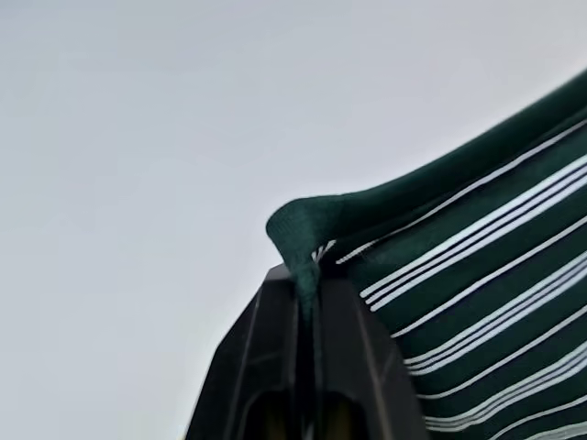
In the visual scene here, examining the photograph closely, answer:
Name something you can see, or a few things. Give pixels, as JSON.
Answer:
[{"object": "T-shirt", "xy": [478, 275]}]

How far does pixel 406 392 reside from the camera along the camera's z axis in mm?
51

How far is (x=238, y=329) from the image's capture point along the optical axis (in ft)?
0.22

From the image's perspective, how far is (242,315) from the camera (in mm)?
70
